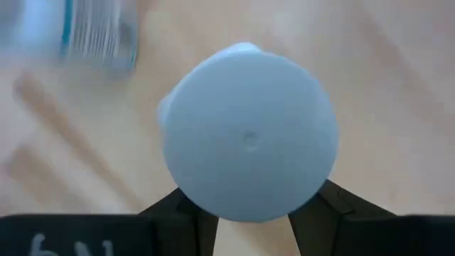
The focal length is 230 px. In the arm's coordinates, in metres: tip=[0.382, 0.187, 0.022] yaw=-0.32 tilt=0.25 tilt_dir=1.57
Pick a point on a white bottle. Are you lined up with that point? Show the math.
White bottle: at (248, 135)
Where the gripper would land: (255, 170)
Error right in the image ≈ -0.003 m
Error up in the image ≈ 0.024 m
Image right, in the arm's axes = (cos(yaw), sin(yaw)) = (cos(-0.32), sin(-0.32)) = (0.949, -0.315)
Image up, in the arm's axes = (-sin(yaw), cos(yaw)) = (0.315, 0.949)
Move = error right × image right + error up × image up = -0.003 × (0.949, -0.315) + 0.024 × (0.315, 0.949) = (0.005, 0.024) m
New position = tip + move = (0.382, 0.187) + (0.005, 0.024) = (0.387, 0.211) m
Length of the move = √(0.005² + 0.024²) = 0.025 m
Lined up (within 0.02 m)? 0.025 ≥ 0.02, so no
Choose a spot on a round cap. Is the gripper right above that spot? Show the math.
Round cap: at (206, 192)
Where the gripper would land: (255, 170)
Error right in the image ≈ -0.014 m
Error up in the image ≈ 0.009 m (as if seen from straight overhead; perspective puts the point's pixel below the landing spot)
Image right, in the arm's axes = (cos(yaw), sin(yaw)) = (cos(-0.32), sin(-0.32)) = (0.949, -0.315)
Image up, in the arm's axes = (-sin(yaw), cos(yaw)) = (0.315, 0.949)
Move = error right × image right + error up × image up = -0.014 × (0.949, -0.315) + 0.009 × (0.315, 0.949) = (-0.010, 0.013) m
New position = tip + move = (0.382, 0.187) + (-0.010, 0.013) = (0.372, 0.200) m
Length of the move = √((-0.010)² + 0.013²) = 0.016 m
Lined up (within 0.02 m)? 0.016 < 0.02, so yes
